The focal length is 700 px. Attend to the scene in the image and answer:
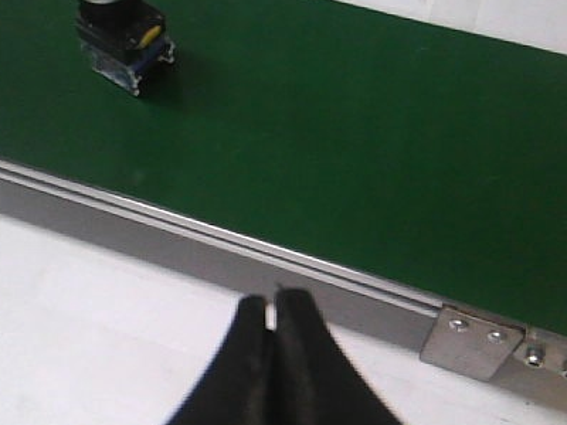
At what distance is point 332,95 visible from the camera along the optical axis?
1.119 feet

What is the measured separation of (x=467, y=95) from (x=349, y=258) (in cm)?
10.6

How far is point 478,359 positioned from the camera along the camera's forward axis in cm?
32.0

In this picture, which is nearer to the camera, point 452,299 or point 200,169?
point 452,299

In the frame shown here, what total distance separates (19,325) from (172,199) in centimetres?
11.4

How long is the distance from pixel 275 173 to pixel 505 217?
103 millimetres

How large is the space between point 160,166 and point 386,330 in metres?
0.14

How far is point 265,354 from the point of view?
0.304 ft

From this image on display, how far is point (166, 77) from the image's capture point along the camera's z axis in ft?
1.14

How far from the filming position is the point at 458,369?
1.111 feet

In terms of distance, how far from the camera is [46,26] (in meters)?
0.36

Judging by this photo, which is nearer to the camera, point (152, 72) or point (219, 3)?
point (152, 72)

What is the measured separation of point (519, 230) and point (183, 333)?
0.17 metres

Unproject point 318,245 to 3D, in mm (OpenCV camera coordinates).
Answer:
(15, 14, 303)

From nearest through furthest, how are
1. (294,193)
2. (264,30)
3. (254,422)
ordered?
1. (254,422)
2. (294,193)
3. (264,30)

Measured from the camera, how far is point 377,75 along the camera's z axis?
0.35 m

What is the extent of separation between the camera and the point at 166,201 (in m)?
0.31

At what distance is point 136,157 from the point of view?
325 mm

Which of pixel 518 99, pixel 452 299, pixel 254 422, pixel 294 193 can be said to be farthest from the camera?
pixel 518 99

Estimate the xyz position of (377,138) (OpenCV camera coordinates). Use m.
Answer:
(0.045, -0.035, 0.329)

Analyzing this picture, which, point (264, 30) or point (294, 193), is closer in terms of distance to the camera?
point (294, 193)

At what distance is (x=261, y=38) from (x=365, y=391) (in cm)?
29.7

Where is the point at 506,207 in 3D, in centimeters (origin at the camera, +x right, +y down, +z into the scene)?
(9.8, -0.2, 31.1)
